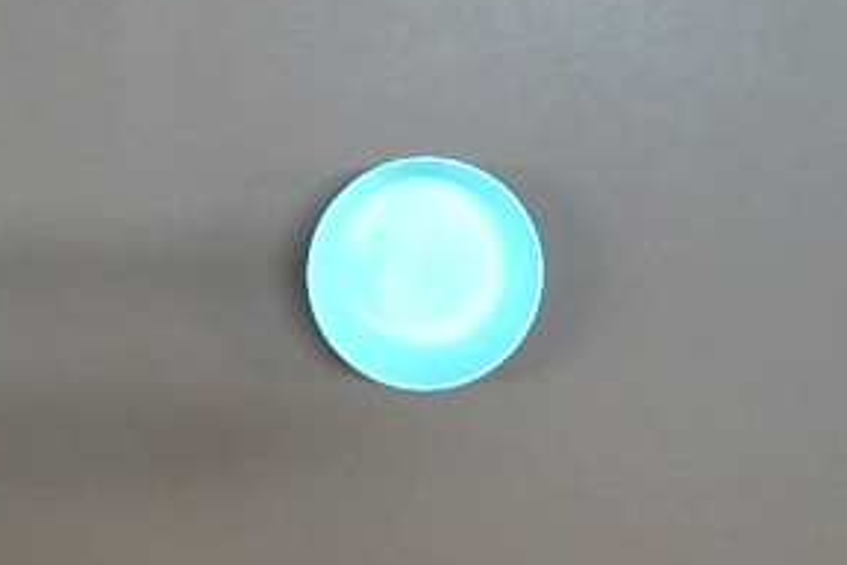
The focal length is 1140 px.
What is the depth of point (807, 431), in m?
0.633
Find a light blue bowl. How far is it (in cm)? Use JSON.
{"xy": [427, 272], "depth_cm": 62.0}
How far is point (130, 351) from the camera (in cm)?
63.9
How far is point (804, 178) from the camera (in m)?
0.610
